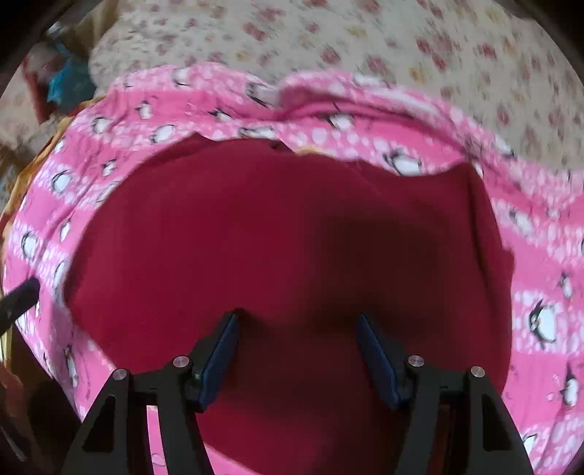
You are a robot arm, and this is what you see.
Query: Is point (x=137, y=408) nearer the camera than point (x=456, y=99), or is it the reverse? Tell me briefly.
Result: Out of point (x=137, y=408) and point (x=456, y=99), closest to the camera is point (x=137, y=408).
Query: whether point (x=155, y=170) is farther from the viewer than point (x=477, y=349)
Yes or no?
Result: yes
Query: Q: distance between point (x=137, y=408) and point (x=477, y=349)? Round it. Tell me briefly.
Result: As the crow flies, point (x=137, y=408) to point (x=477, y=349) is 17 centimeters.
Query: Is point (x=372, y=305) set back farther from the camera than point (x=348, y=179)? Yes or no?
Result: no
Query: For this image, determine the depth of point (x=480, y=181). Round it. Tell me briefly.
Result: Along the camera's viewing axis, point (x=480, y=181) is 12 centimeters out.
Query: Now find how far point (x=155, y=170) is from point (x=480, y=181). Round it. Tell me briefly.
Result: The distance separating point (x=480, y=181) and point (x=155, y=170) is roughly 29 centimeters.
Query: What distance separates point (x=372, y=305) from point (x=348, y=179)? Round it. Tell me briefly.
Result: The actual distance between point (x=372, y=305) and point (x=348, y=179) is close to 9 centimeters.
